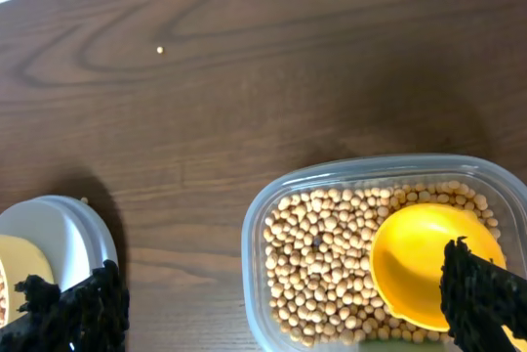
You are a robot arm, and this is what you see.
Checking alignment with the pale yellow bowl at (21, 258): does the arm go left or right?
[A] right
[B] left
[B]
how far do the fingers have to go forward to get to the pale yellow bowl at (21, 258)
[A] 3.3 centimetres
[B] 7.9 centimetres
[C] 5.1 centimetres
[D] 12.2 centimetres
[D]
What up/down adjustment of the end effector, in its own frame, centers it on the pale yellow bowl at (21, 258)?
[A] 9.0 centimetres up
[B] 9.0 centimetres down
[B]
